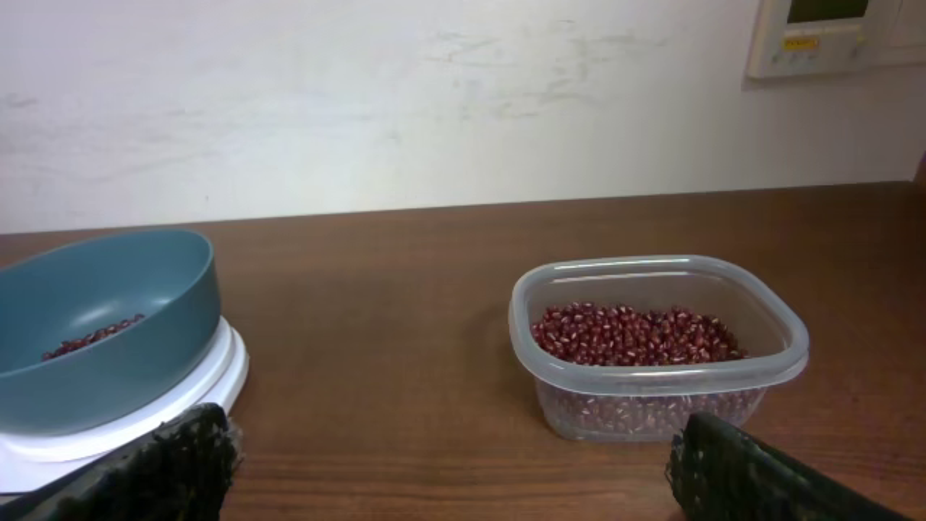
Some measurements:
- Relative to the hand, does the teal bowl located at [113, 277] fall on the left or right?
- left
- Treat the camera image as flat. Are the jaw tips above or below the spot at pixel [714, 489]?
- above
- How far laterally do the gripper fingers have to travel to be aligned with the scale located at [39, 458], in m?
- left: 0.244 m
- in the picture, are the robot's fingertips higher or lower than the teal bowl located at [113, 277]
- lower
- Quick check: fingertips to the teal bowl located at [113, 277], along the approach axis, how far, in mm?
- ~254 mm
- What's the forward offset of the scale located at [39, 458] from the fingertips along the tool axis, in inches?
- ~4.9 in
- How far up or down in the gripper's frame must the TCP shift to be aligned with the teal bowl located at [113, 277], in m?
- down: 0.094 m
